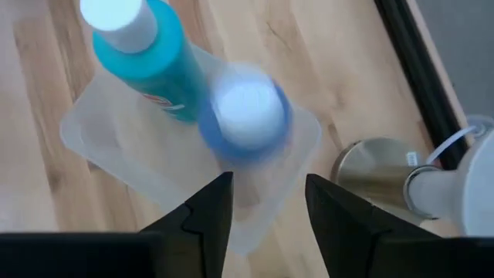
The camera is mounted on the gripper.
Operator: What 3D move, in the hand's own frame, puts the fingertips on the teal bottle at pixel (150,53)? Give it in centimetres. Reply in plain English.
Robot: Using the gripper's own axes, the move from the fingertips to the teal bottle at pixel (150,53) is 6.1 cm left, 5.2 cm up and 4.2 cm forward.
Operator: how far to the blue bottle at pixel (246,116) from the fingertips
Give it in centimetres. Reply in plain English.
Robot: Right now, the blue bottle at pixel (246,116) is 3.2 cm from the gripper tips.
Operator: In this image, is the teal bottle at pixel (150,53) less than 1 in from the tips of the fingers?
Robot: No.
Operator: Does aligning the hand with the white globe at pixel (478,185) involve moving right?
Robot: Yes.
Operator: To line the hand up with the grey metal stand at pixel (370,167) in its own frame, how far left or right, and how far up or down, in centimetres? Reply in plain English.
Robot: The in-plane displacement from the gripper axis to the grey metal stand at pixel (370,167) amounts to 11.0 cm right and 5.5 cm down.
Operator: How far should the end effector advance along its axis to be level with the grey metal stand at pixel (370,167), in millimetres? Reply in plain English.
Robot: Depth-wise, along the approach, the grey metal stand at pixel (370,167) lies in front of the fingers by 125 mm.
